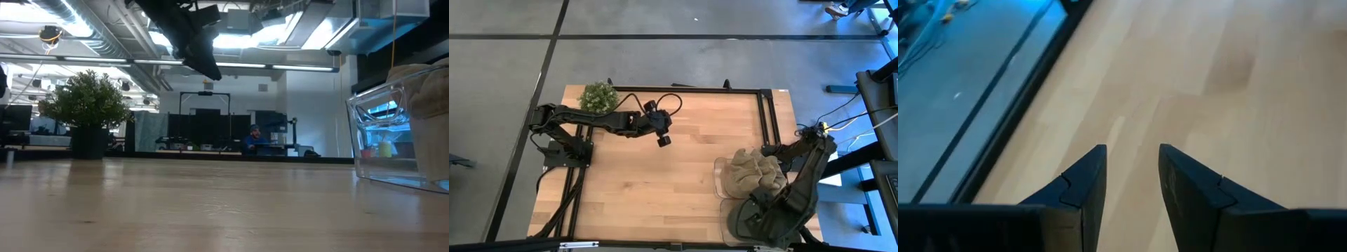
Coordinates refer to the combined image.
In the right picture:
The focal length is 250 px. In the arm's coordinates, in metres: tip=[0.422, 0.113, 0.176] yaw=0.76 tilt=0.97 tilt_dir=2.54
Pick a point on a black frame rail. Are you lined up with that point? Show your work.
Black frame rail: pixel (1032, 87)
Going straight down, the gripper lands at: (1174, 229)
Offset right in the image ~ -0.189 m
Offset up in the image ~ 0.210 m
Image right, in the arm's axes = (cos(yaw), sin(yaw)) = (cos(0.76), sin(0.76)) = (0.725, 0.689)
Image up, in the arm's axes = (-sin(yaw), cos(yaw)) = (-0.689, 0.725)
Move = offset right * image right + offset up * image up = -0.189 * (0.725, 0.689) + 0.210 * (-0.689, 0.725) = (-0.282, 0.022) m
New position = tip + move = (0.422, 0.113) + (-0.282, 0.022) = (0.140, 0.135) m
Distance to move = sqrt((-0.282)**2 + 0.022**2) = 0.283 m
Lined up (within 0.02 m)? 0.283 >= 0.02, so no
